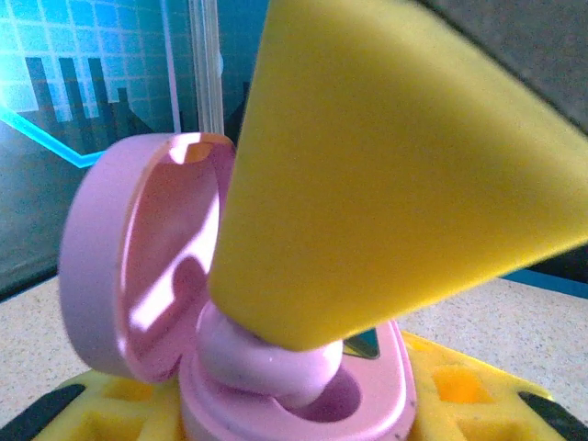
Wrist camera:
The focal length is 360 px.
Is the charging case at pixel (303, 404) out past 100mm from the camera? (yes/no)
No
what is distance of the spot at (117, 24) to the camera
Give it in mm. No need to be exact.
555mm
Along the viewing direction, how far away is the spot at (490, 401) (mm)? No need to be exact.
59mm
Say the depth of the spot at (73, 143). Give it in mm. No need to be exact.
534mm
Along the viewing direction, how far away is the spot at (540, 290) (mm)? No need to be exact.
507mm
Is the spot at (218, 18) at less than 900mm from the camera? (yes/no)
Yes
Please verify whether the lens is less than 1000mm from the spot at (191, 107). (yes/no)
Yes
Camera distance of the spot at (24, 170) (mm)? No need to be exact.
483mm
